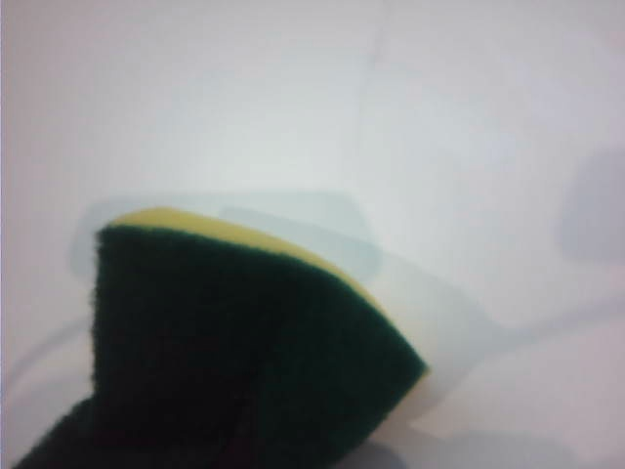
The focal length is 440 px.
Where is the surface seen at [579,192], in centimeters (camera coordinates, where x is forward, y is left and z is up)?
(9.2, -5.4, 0.8)

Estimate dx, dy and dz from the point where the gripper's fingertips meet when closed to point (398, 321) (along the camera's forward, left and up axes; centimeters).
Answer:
(0.1, -2.6, 1.8)

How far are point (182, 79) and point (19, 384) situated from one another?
3.68 inches

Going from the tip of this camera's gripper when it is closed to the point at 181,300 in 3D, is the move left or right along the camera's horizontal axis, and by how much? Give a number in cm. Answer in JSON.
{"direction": "left", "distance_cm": 1.7}

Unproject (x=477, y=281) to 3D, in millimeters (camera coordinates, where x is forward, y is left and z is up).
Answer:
(94, -33, -10)

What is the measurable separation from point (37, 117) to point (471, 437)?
144 millimetres

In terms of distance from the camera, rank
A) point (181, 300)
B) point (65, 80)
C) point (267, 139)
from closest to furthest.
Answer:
1. point (181, 300)
2. point (267, 139)
3. point (65, 80)

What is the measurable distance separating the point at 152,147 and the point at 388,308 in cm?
7.6

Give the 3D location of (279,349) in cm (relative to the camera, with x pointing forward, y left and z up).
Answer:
(8.7, 0.7, -2.3)

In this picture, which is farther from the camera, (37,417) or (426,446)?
(37,417)

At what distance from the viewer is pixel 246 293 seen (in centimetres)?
8.7

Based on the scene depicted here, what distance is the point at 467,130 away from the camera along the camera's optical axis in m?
0.100

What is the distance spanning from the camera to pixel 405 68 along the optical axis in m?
0.106

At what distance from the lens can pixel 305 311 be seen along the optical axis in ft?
0.286

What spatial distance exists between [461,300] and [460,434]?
1.05 inches

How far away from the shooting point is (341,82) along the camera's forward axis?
11.0cm

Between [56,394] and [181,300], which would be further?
[56,394]

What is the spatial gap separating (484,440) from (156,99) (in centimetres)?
11.6

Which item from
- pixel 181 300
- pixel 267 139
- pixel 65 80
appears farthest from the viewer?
pixel 65 80

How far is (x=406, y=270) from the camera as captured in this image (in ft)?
0.321

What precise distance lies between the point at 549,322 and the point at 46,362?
12.3cm

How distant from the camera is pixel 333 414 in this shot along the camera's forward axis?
85 millimetres

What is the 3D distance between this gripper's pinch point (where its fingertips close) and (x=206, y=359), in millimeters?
20

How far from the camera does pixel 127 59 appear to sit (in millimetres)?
128

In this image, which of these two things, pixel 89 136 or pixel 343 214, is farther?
pixel 89 136

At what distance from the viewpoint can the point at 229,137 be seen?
0.378 ft
